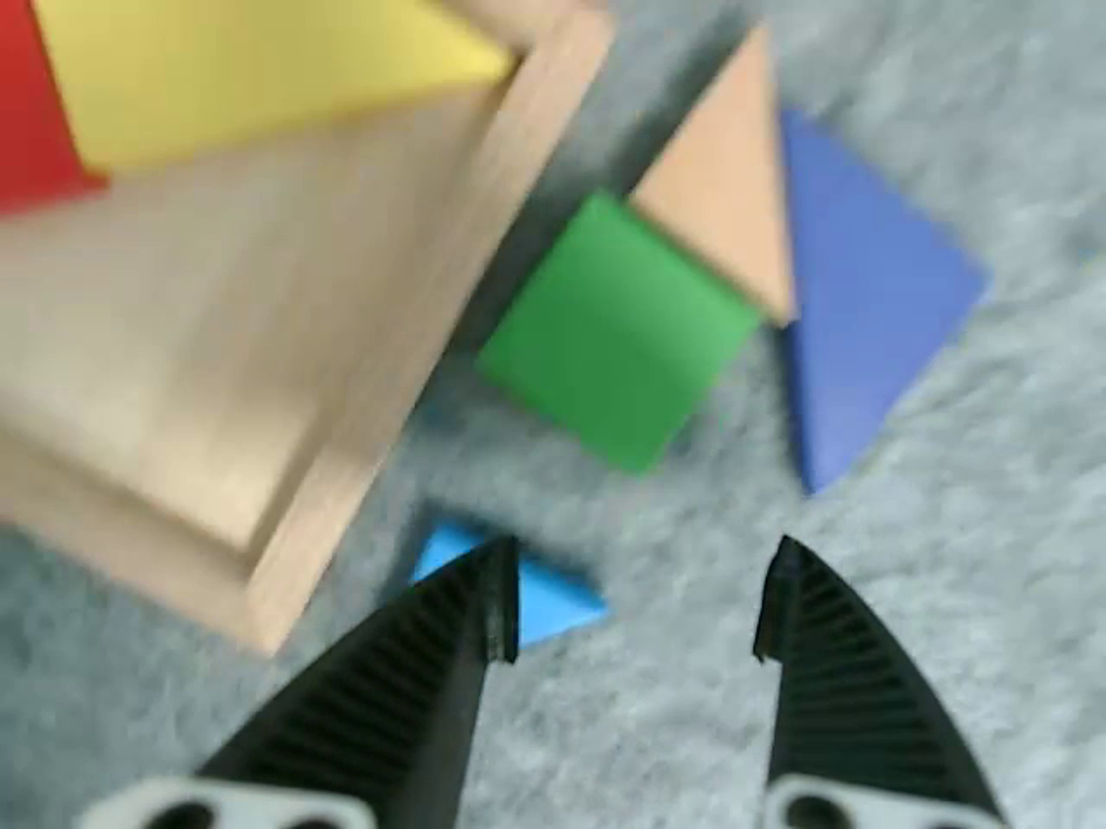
depth of the green square located at (614, 330)
I need it in millimeters. Answer in JSON.

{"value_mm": 133}

What is the depth value of the dark blue triangle located at (864, 294)? I need it in millimeters. Answer in JSON.

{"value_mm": 132}

how wide would u say the green square located at (614, 330) is
I need it in millimeters. Answer in JSON.

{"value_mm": 36}

From this vantage point, how far off is the tan triangle located at (726, 173)? I need it in millimeters. Answer in JSON.

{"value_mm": 129}

